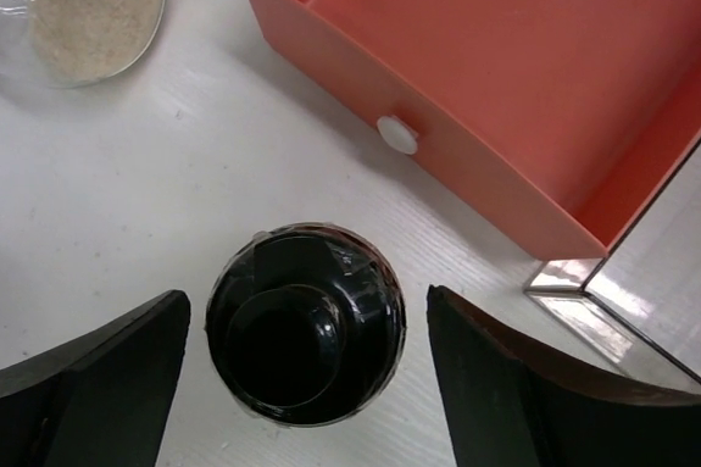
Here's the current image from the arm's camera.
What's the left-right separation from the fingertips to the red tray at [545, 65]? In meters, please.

right 0.119 m

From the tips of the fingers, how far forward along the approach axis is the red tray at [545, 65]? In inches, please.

5.6 in

